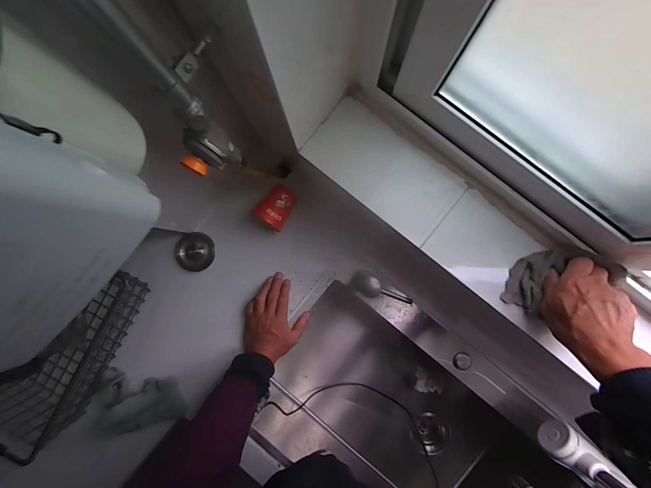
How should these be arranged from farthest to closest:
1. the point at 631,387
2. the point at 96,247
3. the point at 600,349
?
the point at 600,349 → the point at 631,387 → the point at 96,247

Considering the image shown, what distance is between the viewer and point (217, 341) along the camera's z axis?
0.652 metres

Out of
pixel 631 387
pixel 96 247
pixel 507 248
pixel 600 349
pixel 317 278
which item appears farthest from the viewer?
pixel 317 278

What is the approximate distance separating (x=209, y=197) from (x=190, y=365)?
1.289 ft

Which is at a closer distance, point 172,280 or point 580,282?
point 580,282

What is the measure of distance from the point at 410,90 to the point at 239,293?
1.717 feet

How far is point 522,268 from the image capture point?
42.1 centimetres

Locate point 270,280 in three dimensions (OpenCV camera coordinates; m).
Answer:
(-0.120, 0.078, 0.603)

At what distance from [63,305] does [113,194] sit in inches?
2.62

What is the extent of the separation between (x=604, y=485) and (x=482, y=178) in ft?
1.817

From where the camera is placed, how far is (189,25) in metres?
0.293

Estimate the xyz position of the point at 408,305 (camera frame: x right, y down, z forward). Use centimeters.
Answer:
(17.7, 13.2, 60.1)

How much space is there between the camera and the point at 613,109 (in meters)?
0.410

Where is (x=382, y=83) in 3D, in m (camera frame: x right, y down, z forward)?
(0.085, -0.240, 0.417)

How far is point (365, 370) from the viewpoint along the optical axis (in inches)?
53.00

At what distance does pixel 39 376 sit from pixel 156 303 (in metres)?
0.318

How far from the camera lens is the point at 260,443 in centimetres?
60.6

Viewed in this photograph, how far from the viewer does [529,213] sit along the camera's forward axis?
16.55 inches

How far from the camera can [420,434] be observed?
847 mm

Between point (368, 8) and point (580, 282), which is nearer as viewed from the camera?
point (368, 8)

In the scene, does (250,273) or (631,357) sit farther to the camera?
(250,273)

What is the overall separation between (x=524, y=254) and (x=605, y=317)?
0.388 feet

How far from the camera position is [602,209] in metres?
0.350
